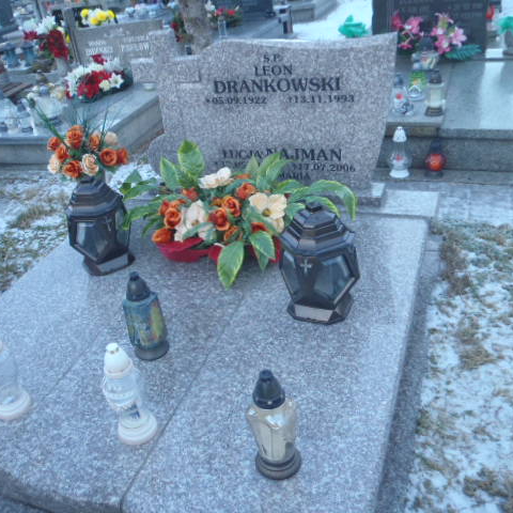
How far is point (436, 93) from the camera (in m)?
3.275
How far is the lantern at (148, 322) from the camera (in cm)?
148.6
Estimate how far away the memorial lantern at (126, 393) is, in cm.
135.6
